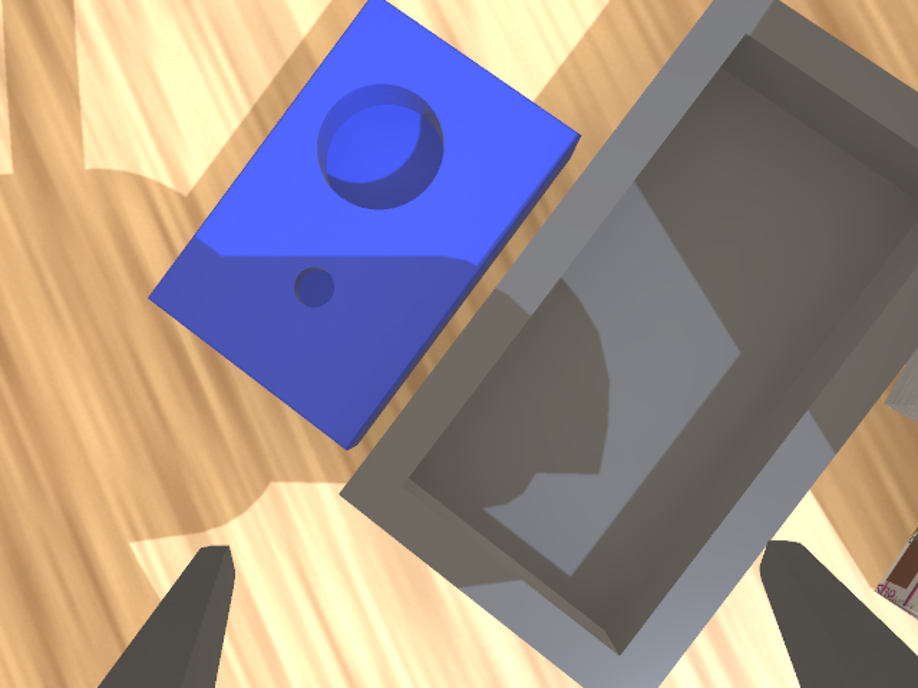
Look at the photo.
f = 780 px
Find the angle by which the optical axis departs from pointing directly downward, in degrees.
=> 3
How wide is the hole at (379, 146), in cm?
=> 2.6
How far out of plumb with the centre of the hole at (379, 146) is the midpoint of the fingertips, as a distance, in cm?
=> 7.6
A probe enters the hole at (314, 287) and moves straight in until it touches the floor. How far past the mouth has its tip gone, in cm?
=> 0.5
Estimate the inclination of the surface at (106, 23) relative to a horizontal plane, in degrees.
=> 0
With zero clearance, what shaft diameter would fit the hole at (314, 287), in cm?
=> 0.8
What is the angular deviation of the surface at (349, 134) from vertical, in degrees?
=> 90
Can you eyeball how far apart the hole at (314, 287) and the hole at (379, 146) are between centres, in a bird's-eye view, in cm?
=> 3.1
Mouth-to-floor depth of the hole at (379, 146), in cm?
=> 1.2
